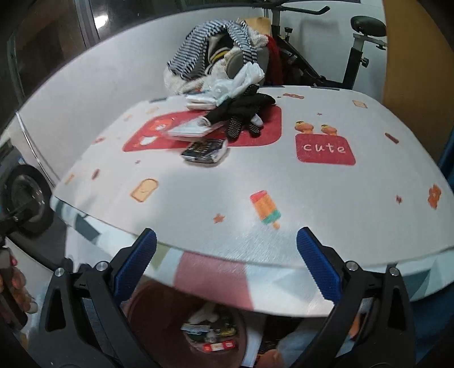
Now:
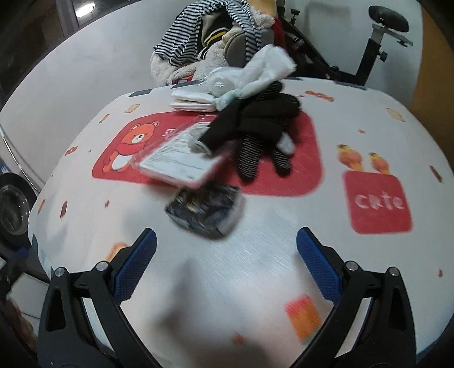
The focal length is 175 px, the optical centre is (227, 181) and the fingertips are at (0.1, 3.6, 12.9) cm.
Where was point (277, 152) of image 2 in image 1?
[251, 125]
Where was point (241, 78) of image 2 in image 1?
[232, 85]
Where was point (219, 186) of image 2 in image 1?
[215, 140]
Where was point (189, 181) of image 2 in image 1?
[198, 137]
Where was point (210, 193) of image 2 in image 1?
[210, 143]
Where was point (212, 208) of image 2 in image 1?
[209, 150]
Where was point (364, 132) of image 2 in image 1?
[321, 114]
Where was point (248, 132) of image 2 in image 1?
[233, 114]
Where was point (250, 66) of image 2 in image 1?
[237, 77]
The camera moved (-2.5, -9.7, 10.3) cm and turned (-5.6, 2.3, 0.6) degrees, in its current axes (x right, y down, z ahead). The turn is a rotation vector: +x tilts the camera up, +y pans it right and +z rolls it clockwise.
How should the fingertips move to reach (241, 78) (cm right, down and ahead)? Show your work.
In image 1: (232, 85)
Lens distortion: too large to triangulate
Depth ≈ 22.1 cm
Right of the camera ≈ 2.1 cm
Down from the camera ≈ -14.8 cm
From the fingertips = (right, down, depth) - fingertips = (2.1, -14.8, 22.1) - (0.1, 3.6, 12.9) = (2.0, -18.4, 9.2) cm
Would the fingertips close on that exact spot? no
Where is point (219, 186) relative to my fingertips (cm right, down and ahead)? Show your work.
In image 1: (215, 140)
Lens distortion: small
With the camera's turn undone = (215, 140) rotated by (5.6, -2.3, -0.6) degrees = (207, 121)
Shift in y = 121 - 186 = -65 px
Pixels from centre = 121 - 181 = -60 px
Depth = (focal length × move down - pixels from centre × move ahead) / shift = (175 × (-9.7) - (-60) × 10.3) / (-65) = (-1697.5 - (-618)) / (-65) = -1079.5 / (-65) = 16.6 cm
Right of the camera = (x - centre x) × depth / focal length = (219 - 227) × 16.6 / 175 = -0.8 cm
Down from the camera = (y - centre y) × depth / focal length = (186 - 181) × 16.6 / 175 = 0.5 cm
From the fingertips = (right, down, depth) - fingertips = (-0.8, 0.5, 16.6) - (0.1, 3.6, 12.9) = (-0.9, -3.1, 3.7) cm
Would the fingertips close on that exact spot? no
